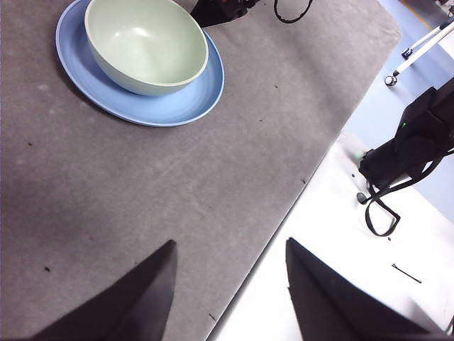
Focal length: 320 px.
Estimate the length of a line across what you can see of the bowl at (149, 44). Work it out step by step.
Physical span: about 13.5 cm
Edges: (91, 47), (207, 47)
Apparent span = 207 - 91 = 116 px
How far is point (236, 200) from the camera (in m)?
0.394
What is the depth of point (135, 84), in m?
0.358
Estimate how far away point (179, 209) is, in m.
0.356
